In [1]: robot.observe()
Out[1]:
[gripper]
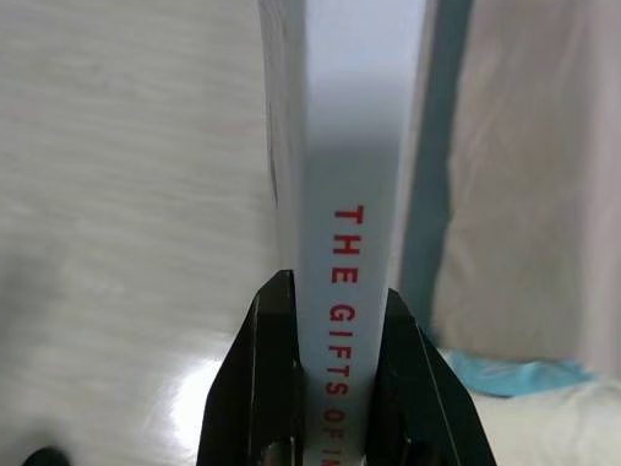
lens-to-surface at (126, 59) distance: 838 millimeters
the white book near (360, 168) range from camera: 59 millimeters
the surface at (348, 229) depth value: 61 millimeters
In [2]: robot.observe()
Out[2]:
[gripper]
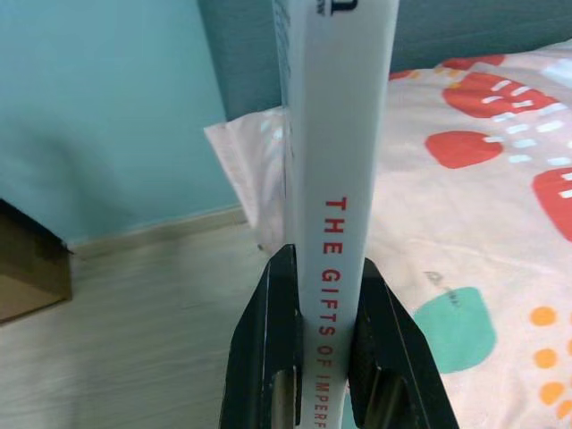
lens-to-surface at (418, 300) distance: 220 millimeters
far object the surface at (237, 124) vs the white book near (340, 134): The surface at (237, 124)
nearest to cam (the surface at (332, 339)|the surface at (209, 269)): The surface at (332, 339)
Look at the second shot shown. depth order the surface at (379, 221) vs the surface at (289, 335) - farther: The surface at (379, 221)
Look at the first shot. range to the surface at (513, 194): 458 millimeters
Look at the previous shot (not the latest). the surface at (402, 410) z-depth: 67 millimeters
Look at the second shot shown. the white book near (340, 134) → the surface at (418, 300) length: 191 millimeters
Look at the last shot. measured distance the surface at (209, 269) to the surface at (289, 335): 765 millimeters
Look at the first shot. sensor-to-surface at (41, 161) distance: 793 millimeters
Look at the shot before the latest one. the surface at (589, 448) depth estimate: 290 millimeters
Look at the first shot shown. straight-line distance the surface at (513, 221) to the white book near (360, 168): 427 millimeters
